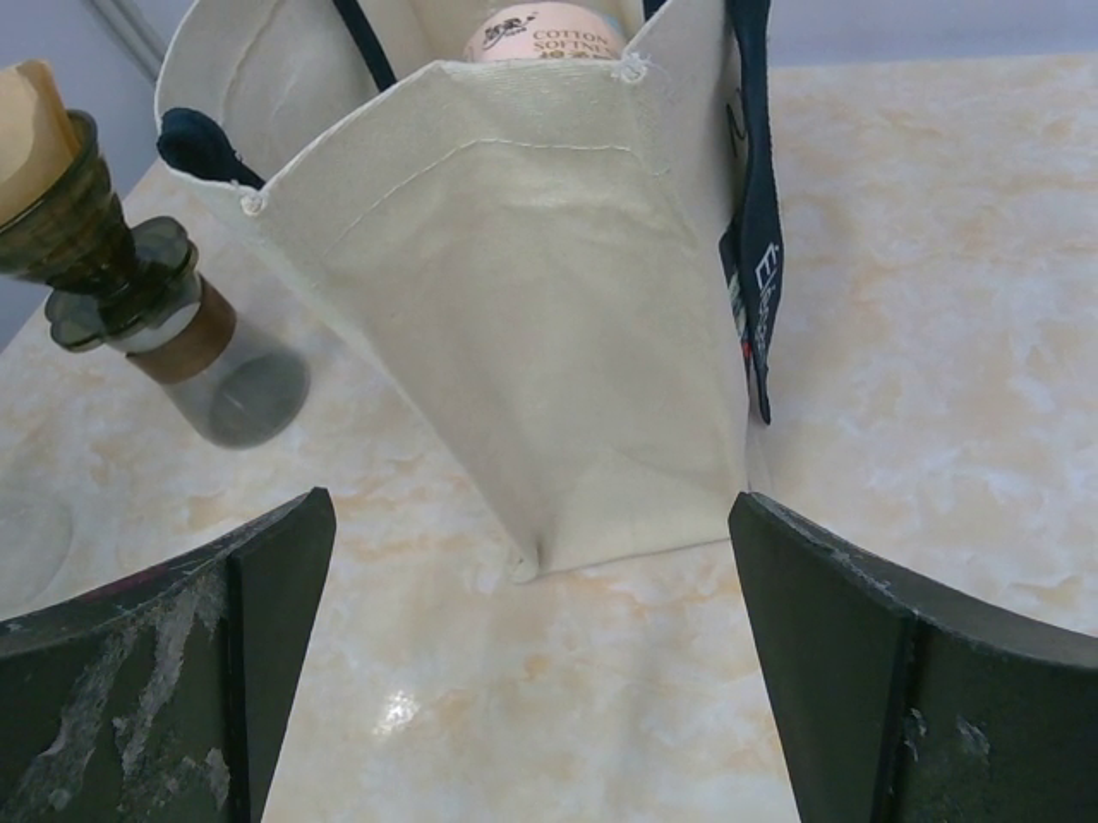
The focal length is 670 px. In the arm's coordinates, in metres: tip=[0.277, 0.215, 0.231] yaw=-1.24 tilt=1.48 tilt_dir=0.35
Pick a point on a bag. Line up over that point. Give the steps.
Bag: at (512, 230)
Spot straight below the gripper: (658, 708)
Error right in the image ≈ -0.013 m
Error up in the image ≈ 0.116 m
Image right, in the arm's axes = (cos(yaw), sin(yaw)) = (cos(-1.24), sin(-1.24)) = (0.325, -0.946)
Image up, in the arm's axes = (-sin(yaw), cos(yaw)) = (0.946, 0.325)
Move = error right × image right + error up × image up = -0.013 × (0.325, -0.946) + 0.116 × (0.946, 0.325) = (0.106, 0.050) m
New position = tip + move = (0.277, 0.215) + (0.106, 0.050) = (0.383, 0.265) m
Distance to move = √(0.106² + 0.050²) = 0.117 m
Lined up before moving (within 0.02 m)? 0.117 ≥ 0.02, so no
